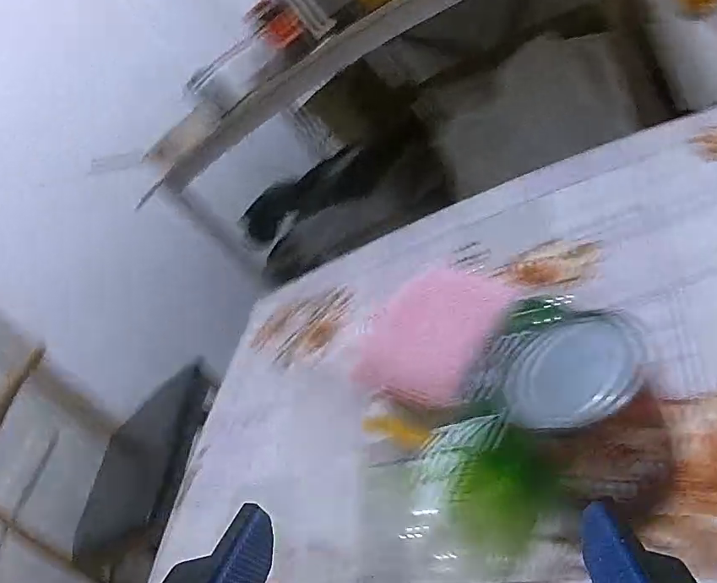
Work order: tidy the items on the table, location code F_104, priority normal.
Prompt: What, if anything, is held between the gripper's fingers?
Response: Nothing that can be seen

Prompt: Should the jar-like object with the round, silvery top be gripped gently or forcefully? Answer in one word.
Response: Gently

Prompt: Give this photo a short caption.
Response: Blurry view of a cluttered tabletop

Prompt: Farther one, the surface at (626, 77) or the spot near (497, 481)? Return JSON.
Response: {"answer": "surface at (626, 77)"}

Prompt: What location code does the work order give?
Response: F_104

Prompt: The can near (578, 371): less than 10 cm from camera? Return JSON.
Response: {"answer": false}

